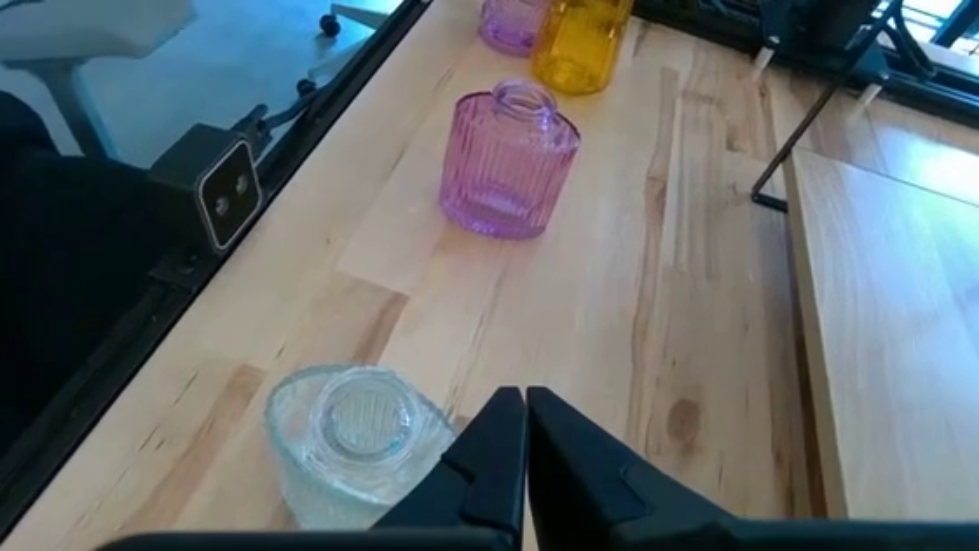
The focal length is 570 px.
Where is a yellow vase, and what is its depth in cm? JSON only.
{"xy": [576, 53], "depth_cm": 43.9}
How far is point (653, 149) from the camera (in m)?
0.431
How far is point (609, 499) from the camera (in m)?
0.063
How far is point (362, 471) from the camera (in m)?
0.172
